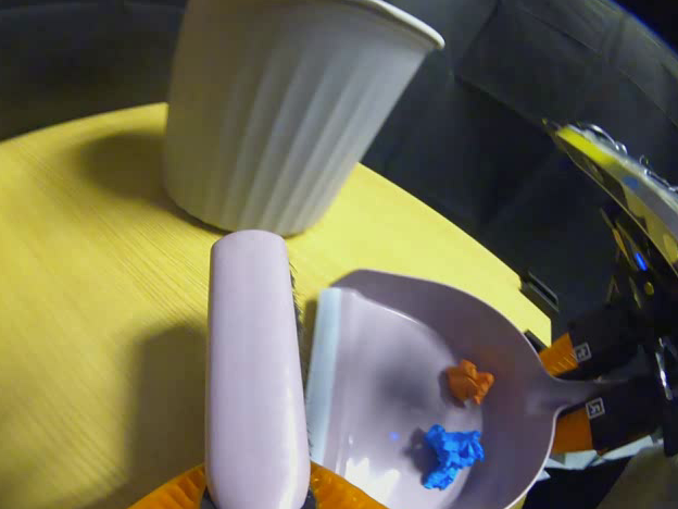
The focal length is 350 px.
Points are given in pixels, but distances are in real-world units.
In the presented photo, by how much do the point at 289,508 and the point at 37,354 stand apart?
0.522 feet

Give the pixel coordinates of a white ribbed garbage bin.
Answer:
[270,104]

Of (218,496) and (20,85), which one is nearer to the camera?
(218,496)

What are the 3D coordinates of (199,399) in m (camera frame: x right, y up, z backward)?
(-0.072, -0.087, -0.158)

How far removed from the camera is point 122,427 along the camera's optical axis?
0.418 feet

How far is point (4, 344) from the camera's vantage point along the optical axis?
0.381 feet

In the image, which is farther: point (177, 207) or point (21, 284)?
point (177, 207)

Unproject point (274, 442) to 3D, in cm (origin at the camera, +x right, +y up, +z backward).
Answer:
(-1.8, -6.7, -9.3)

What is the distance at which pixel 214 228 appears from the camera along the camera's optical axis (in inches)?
10.03

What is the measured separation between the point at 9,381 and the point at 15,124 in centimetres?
31.5

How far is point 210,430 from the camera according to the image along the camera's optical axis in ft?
0.31

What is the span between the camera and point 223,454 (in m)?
0.09

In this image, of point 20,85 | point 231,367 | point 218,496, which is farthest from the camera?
point 20,85

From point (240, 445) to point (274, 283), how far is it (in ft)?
0.23

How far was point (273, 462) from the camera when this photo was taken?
0.09 metres

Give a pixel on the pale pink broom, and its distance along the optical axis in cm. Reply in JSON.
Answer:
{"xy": [251, 367], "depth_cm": 10.9}

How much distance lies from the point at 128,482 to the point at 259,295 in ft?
0.41

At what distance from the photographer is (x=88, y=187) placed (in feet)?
0.73

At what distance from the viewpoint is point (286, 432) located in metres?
0.10

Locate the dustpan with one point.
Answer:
[385,367]
